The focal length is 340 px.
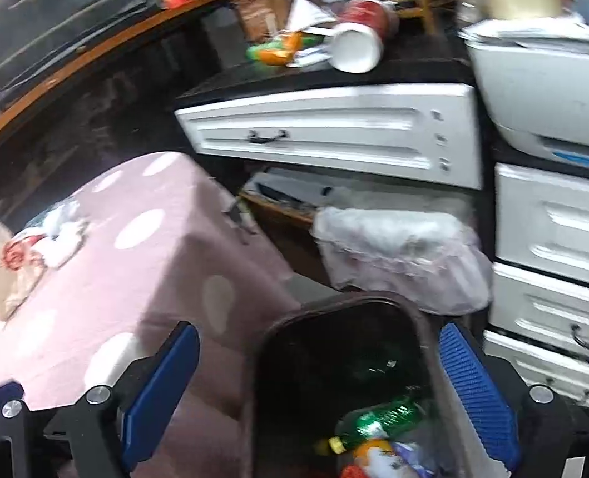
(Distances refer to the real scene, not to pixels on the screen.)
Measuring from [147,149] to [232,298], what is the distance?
137.1 cm

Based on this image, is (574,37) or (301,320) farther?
(301,320)

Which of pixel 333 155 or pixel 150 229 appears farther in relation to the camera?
pixel 333 155

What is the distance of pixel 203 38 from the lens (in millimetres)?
1211

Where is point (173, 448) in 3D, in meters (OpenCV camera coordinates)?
(-0.110, 0.184, 0.248)

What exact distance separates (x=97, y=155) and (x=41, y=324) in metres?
1.994

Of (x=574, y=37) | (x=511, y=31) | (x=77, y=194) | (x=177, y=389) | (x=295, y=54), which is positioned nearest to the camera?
(x=177, y=389)

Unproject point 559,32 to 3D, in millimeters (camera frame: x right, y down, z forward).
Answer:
(233, -188, 195)

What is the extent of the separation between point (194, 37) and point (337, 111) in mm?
1067

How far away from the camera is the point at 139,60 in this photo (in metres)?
1.524

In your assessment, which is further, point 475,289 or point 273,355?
point 475,289

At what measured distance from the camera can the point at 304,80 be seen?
1.665 feet

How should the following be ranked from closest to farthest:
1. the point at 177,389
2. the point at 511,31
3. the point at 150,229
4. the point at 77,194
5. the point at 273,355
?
1. the point at 177,389
2. the point at 511,31
3. the point at 150,229
4. the point at 273,355
5. the point at 77,194

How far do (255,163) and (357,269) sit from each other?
538 mm

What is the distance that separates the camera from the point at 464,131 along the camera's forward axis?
0.363 metres

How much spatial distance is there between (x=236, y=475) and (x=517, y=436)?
0.343 metres

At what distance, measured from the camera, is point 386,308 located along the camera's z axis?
15.05 inches

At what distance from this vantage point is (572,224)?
1.087ft

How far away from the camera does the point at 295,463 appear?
1.253 feet

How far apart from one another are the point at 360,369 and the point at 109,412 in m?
0.465

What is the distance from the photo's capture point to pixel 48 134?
172.5cm

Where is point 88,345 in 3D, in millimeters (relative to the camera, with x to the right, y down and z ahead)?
(-181, 92, 249)

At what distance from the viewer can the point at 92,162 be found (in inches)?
74.17
